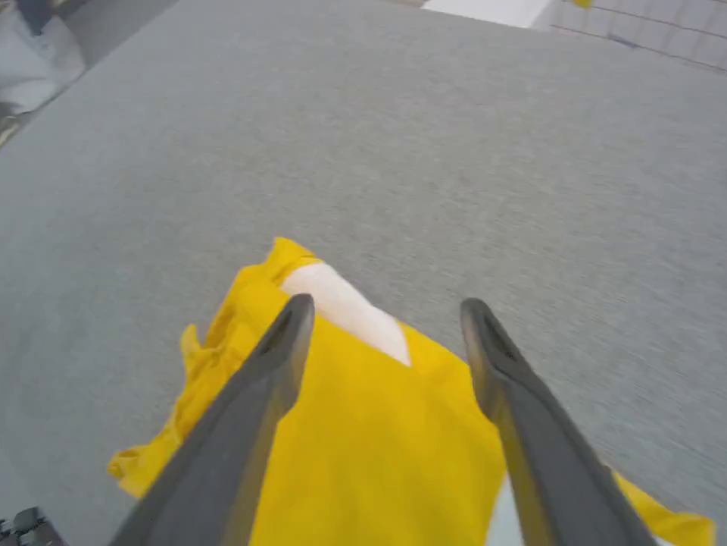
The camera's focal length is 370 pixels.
In camera coordinates, the spot at pixel (451, 187) has a depth of 8.7 inches.
The range from the camera to the spot at pixel (593, 140) is 8.7 inches.
The distance from the spot at pixel (593, 140) to the spot at pixel (171, 315) is 10.8 inches.
Relative to the spot at pixel (665, 75), the spot at pixel (631, 39) is further back by 15.9 inches.
The estimated depth of the spot at pixel (408, 209) from the camera is 8.6 inches.
Measured in 3D, the distance from the spot at pixel (666, 375) to the spot at pixel (665, 75) is 8.1 inches.
The image puts the spot at pixel (666, 375) at a depth of 6.2 inches.
